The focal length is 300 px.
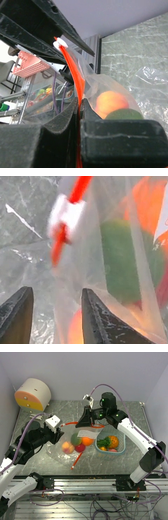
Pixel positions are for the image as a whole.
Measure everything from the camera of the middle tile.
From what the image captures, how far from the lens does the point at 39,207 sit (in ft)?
1.755

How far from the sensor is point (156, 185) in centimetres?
17.5

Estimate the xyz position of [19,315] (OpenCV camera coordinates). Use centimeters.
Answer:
(-2.4, 2.0, 10.8)

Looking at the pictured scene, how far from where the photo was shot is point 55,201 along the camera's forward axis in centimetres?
53.9

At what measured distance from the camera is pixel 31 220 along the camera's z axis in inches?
20.71

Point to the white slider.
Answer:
(66,217)

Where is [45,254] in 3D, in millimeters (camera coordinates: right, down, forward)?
(-66, -9, 501)

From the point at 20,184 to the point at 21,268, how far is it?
0.552 ft

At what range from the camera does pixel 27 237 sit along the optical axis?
0.514 meters

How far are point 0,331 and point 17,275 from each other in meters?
0.411

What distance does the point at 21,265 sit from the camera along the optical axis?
19.47 inches

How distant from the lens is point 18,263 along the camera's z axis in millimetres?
496

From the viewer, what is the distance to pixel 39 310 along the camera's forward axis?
466 mm
